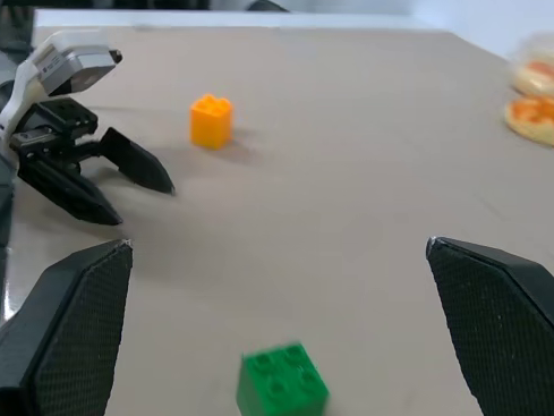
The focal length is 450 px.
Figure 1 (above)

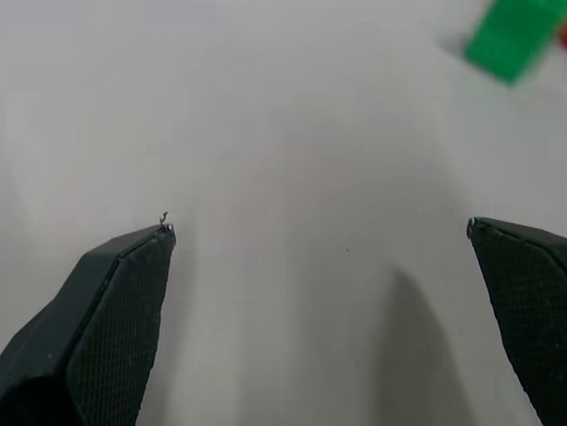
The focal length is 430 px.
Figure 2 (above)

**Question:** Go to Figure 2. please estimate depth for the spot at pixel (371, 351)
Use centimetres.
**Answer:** Depth: 10.1 centimetres.

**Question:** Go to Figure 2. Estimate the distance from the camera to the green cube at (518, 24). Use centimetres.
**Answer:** I'd say 18.7 centimetres.

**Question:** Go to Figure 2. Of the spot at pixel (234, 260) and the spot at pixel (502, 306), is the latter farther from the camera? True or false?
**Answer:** false

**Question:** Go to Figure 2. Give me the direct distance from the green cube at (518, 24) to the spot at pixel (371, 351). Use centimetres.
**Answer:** Roughly 16.6 centimetres.

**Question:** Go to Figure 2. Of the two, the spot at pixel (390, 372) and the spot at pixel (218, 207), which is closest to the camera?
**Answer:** I'd say the spot at pixel (390, 372).

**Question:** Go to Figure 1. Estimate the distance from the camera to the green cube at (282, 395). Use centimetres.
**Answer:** Roughly 18.8 centimetres from the viewpoint.

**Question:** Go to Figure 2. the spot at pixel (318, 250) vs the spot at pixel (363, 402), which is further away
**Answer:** The spot at pixel (318, 250) is the more distant one.

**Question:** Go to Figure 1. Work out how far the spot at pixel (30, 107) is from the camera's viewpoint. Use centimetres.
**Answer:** Depth: 30.3 centimetres.

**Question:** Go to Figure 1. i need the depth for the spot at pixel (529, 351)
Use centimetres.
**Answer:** Depth: 7.2 centimetres.

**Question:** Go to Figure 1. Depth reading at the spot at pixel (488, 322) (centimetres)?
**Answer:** Around 8.3 centimetres.

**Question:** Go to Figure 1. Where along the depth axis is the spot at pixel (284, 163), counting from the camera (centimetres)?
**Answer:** Looks like 41.9 centimetres.

